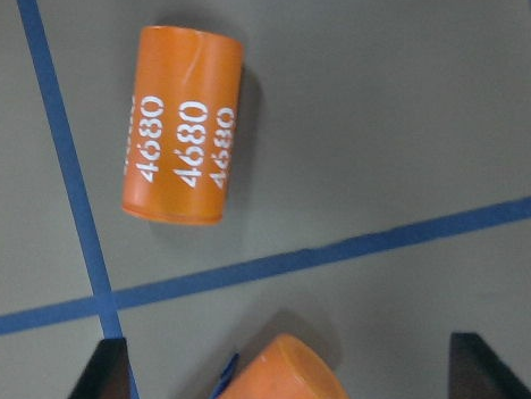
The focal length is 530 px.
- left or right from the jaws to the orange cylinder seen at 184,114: left
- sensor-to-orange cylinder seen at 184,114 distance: 22.0 cm
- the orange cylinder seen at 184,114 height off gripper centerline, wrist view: 6.9 cm up
